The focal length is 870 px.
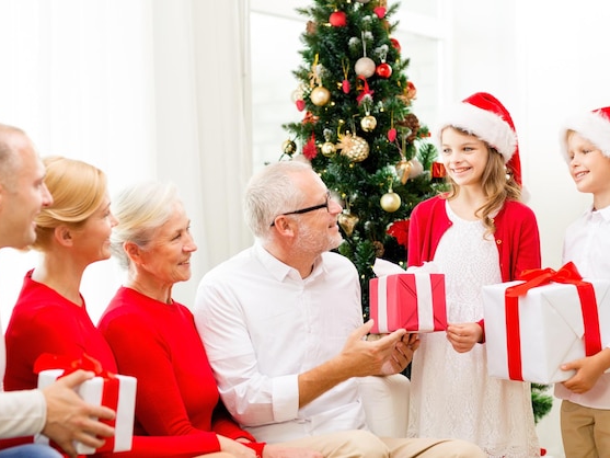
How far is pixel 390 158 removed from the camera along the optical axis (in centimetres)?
368

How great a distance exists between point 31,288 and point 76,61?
125 centimetres

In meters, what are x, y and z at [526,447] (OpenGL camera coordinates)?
(0.71, -0.70, -2.79)

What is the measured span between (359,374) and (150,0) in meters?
1.70

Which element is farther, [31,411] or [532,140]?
[532,140]

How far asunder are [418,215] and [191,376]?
3.33 ft

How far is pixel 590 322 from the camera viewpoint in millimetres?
2523

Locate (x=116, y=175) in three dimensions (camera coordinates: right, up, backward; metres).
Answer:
(-0.70, 0.20, -3.22)

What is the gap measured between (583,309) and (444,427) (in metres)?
0.62

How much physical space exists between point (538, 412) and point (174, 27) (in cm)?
246

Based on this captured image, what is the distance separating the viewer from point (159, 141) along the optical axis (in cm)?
344

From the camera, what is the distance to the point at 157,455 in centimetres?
209

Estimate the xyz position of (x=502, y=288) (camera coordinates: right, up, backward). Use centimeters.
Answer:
(57, -17, -252)

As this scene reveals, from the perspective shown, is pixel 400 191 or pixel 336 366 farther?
pixel 400 191

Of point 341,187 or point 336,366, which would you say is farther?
point 341,187

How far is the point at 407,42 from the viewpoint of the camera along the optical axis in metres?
5.45

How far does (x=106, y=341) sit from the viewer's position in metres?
2.25

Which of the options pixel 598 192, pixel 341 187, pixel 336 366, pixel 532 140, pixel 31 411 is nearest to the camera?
pixel 31 411

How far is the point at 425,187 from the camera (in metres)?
3.72

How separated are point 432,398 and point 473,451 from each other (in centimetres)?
36

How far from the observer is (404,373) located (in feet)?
12.4

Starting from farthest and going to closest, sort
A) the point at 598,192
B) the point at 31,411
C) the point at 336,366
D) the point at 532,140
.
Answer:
the point at 532,140 > the point at 598,192 > the point at 336,366 > the point at 31,411

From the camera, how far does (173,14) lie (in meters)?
3.46
